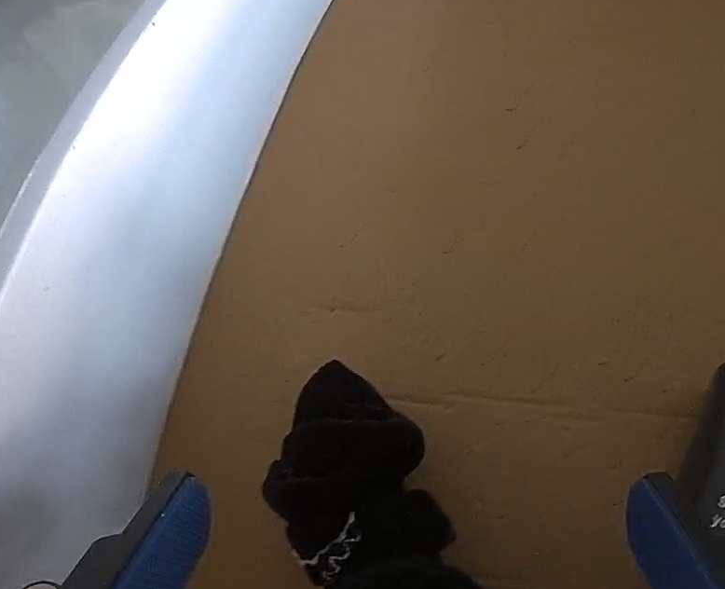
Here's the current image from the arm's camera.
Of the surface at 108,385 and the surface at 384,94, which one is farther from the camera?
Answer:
Probably the surface at 384,94.
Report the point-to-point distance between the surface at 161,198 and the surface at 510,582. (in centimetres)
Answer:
Estimated: 17.8 cm.
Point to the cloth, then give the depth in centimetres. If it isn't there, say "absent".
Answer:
376,544, 13.8 cm
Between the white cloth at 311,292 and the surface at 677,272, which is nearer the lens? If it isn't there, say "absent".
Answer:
absent
